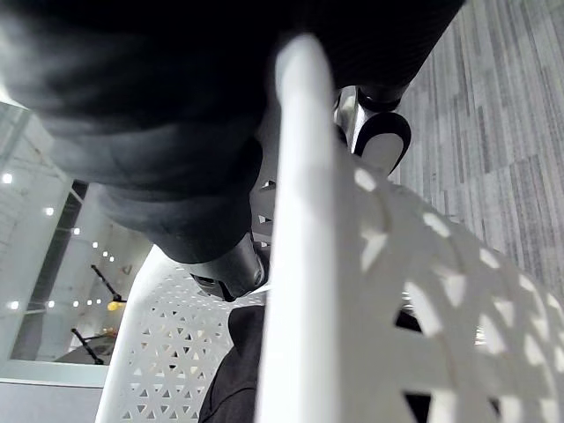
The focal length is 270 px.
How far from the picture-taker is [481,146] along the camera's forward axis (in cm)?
79.6

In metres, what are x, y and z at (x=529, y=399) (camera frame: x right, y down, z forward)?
(0.050, 0.035, 0.051)

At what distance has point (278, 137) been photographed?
0.198ft

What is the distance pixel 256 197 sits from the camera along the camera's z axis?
8.4 centimetres

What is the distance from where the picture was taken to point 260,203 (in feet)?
0.284

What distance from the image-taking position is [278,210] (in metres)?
0.048

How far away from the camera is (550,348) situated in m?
0.060

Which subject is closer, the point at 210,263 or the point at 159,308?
the point at 210,263

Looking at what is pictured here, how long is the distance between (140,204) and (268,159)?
0.032 meters

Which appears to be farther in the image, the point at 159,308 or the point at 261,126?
the point at 159,308

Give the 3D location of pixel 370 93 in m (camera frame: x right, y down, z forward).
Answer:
(0.032, -0.042, 0.088)

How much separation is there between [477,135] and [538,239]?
0.364 metres

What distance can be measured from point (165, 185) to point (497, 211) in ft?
2.973

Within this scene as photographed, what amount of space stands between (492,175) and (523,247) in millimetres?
220

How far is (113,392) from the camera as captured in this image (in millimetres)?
189

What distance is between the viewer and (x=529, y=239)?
637 mm

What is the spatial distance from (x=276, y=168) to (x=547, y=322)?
78mm

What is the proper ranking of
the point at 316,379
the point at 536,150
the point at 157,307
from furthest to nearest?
the point at 536,150
the point at 157,307
the point at 316,379

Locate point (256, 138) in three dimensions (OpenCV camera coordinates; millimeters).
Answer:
(-4, -19, 60)

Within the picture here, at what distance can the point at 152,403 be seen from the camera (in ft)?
0.652

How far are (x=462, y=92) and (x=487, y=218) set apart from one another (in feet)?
1.516

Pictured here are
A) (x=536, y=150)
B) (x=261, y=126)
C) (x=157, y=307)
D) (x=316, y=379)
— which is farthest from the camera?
(x=536, y=150)

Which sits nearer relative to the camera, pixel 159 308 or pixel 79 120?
pixel 79 120
